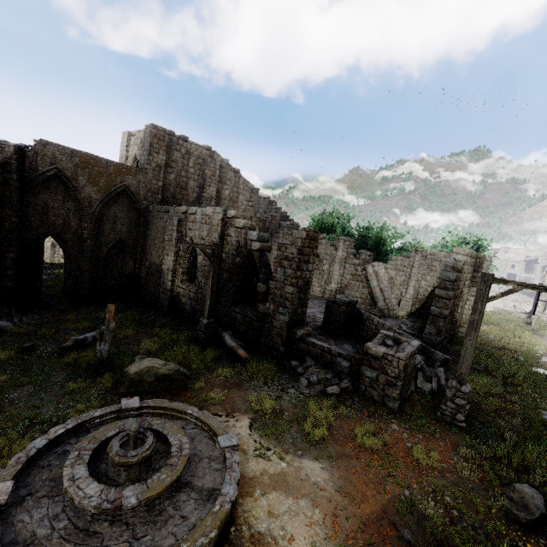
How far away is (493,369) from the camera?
13.1 m

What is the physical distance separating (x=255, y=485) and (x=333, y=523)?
158 cm

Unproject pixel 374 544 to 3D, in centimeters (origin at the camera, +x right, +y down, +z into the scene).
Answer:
(176, 470, 475)

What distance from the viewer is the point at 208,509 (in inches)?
185

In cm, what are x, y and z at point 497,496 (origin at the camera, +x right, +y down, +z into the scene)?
(497, 493, 605)

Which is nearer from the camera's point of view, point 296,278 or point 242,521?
point 242,521

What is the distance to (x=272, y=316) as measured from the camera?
1215 centimetres

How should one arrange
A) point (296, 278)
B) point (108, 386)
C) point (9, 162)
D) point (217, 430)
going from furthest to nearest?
1. point (9, 162)
2. point (296, 278)
3. point (108, 386)
4. point (217, 430)

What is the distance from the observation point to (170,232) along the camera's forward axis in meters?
18.2

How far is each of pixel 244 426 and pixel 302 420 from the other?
5.49 feet

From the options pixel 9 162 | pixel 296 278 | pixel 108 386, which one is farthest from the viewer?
pixel 9 162

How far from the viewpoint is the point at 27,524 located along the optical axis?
13.4 feet

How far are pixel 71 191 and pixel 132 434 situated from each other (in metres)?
17.9

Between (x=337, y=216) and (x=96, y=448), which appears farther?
(x=337, y=216)

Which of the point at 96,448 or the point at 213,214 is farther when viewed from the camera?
the point at 213,214

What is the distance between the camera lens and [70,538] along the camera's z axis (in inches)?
157

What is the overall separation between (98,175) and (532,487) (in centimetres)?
2421

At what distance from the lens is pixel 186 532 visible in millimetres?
4293

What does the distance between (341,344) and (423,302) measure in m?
15.6

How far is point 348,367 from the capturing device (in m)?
9.97

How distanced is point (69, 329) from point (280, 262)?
10.8m

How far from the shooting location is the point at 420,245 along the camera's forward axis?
122ft

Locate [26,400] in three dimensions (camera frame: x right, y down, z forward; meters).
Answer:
(-6.88, 3.53, 7.60)
